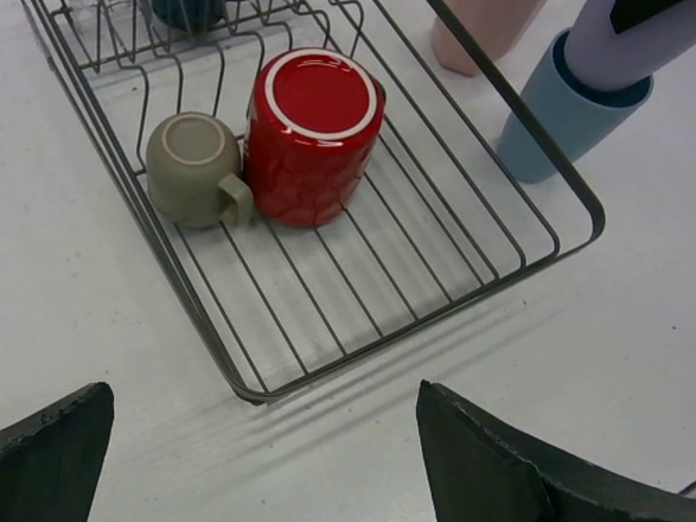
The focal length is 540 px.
Is the width of the red mug smaller than 100 millimetres? (Y/N) Answer: Y
Which way along the image's horizontal axis does the rack at (440, 228) need to go to meet the red mug? Reply with left or right. Answer: left
Is the red mug sitting left or right of the light blue cup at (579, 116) in the photo? Answer: left
I need the image direction: is the rack at (440, 228) up or down from the light blue cup in this shot? Answer: down
To reach the rack at (440, 228) in this image, which way should the red mug go vertically? Answer: down
